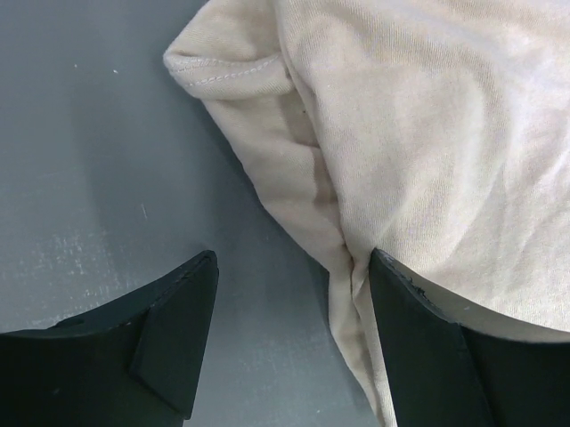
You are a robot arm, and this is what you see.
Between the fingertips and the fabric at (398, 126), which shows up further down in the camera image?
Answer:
The fingertips.
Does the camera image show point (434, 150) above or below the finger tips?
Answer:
Above.
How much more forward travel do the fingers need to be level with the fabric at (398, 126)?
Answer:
25 millimeters.
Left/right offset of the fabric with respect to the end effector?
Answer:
39 millimeters right.
